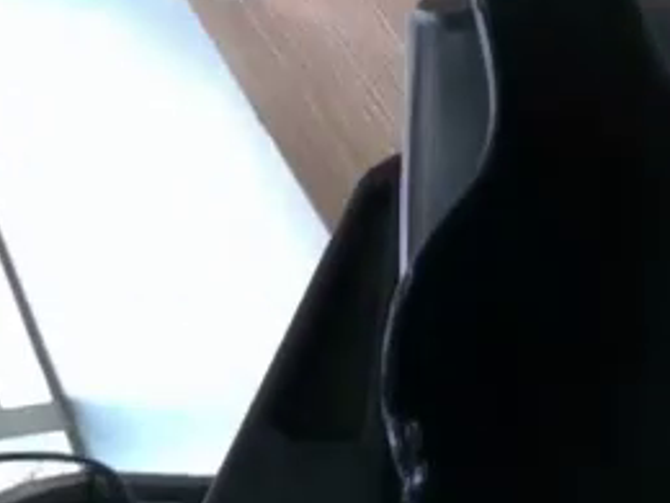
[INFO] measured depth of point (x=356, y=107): 14.3 inches
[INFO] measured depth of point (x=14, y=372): 78.9 inches
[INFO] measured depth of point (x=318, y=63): 15.1 inches
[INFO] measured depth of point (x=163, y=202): 68.6 inches
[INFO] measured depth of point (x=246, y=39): 16.4 inches
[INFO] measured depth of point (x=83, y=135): 76.1 inches
